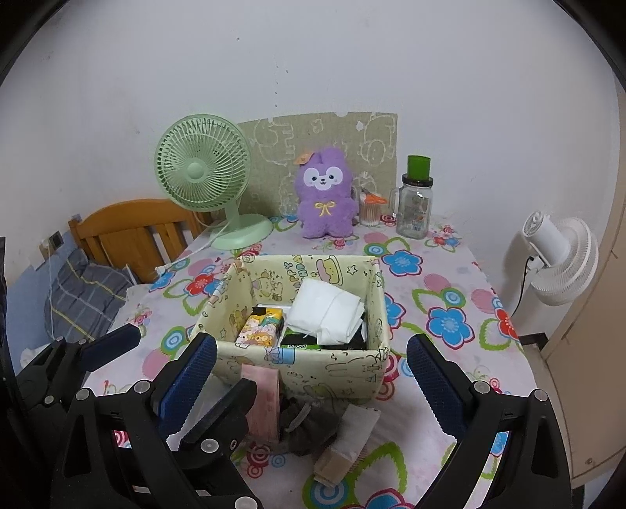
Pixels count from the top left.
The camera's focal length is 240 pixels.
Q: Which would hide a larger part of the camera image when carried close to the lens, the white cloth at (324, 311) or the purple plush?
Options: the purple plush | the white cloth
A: the purple plush
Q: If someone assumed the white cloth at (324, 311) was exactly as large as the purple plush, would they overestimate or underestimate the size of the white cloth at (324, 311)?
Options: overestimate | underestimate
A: overestimate
